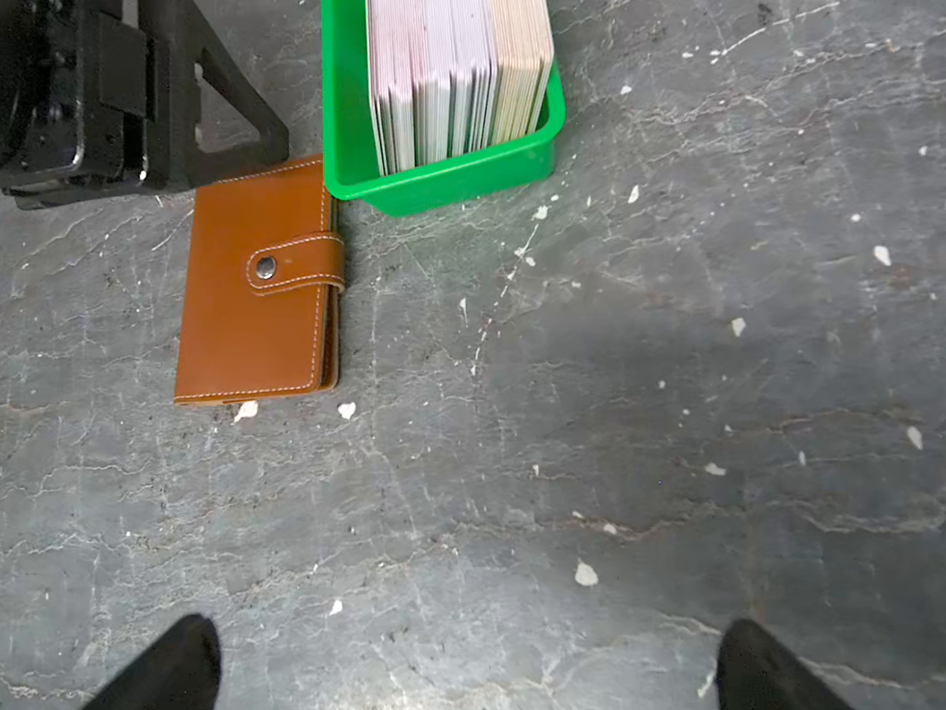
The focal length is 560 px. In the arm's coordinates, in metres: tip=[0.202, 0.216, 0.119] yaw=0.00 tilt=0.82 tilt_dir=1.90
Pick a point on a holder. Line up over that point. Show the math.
Holder: pixel (257, 293)
Going straight down, the gripper lands at: (566, 574)
Error right in the picture ≈ -0.129 m
Error up in the picture ≈ 0.107 m
Picture right, in the arm's axes = (cos(yaw), sin(yaw)) = (cos(0.00), sin(0.00)) = (1.000, 0.000)
Picture up, in the arm's axes = (-sin(yaw), cos(yaw)) = (0.000, 1.000)
Move = error right · picture right + error up · picture up = -0.129 · (1.000, 0.000) + 0.107 · (0.000, 1.000) = (-0.129, 0.107) m
Target = tip + move = (0.202, 0.216) + (-0.129, 0.107) = (0.073, 0.323) m
Length of the move = √((-0.129)² + 0.107²) = 0.168 m
Lined up to begin with (within 0.02 m)? 0.168 ≥ 0.02, so no
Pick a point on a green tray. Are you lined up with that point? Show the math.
Green tray: pixel (341, 87)
Going straight down, the gripper lands at: (566, 574)
Error right in the picture ≈ -0.077 m
Error up in the picture ≈ 0.179 m
Picture right, in the arm's axes = (cos(yaw), sin(yaw)) = (cos(0.00), sin(0.00)) = (1.000, 0.000)
Picture up, in the arm's axes = (-sin(yaw), cos(yaw)) = (0.000, 1.000)
Move = error right · picture right + error up · picture up = -0.077 · (1.000, 0.000) + 0.179 · (0.000, 1.000) = (-0.077, 0.179) m
Target = tip + move = (0.202, 0.216) + (-0.077, 0.179) = (0.125, 0.395) m
Length of the move = √((-0.077)² + 0.179²) = 0.195 m
Lined up (within 0.02 m)? 0.195 ≥ 0.02, so no
